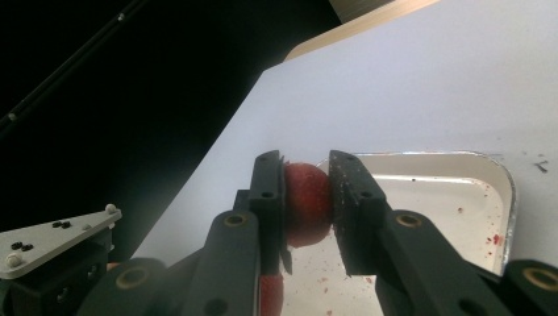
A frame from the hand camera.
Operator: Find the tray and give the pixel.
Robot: 500,178
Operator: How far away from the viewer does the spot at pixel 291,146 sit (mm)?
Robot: Approximately 342 millimeters.
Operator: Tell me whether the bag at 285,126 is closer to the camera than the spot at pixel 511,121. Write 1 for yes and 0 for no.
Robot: No bag in view.
